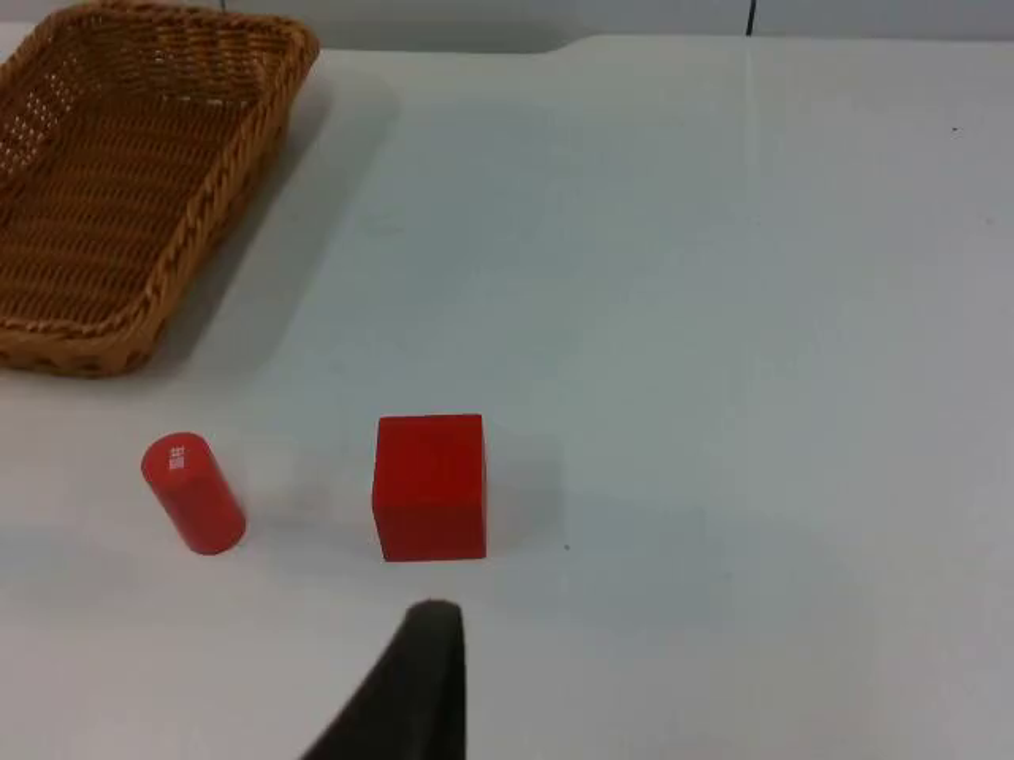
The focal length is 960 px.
Q: Would the red cylinder make it through a 5 cm-wide passage?
A: Yes.
Q: Determine the physical width of the red cube.
A: Around 4.8 cm.
Q: Which one is less deep in the scene, the basket or the red cylinder?
A: The red cylinder.
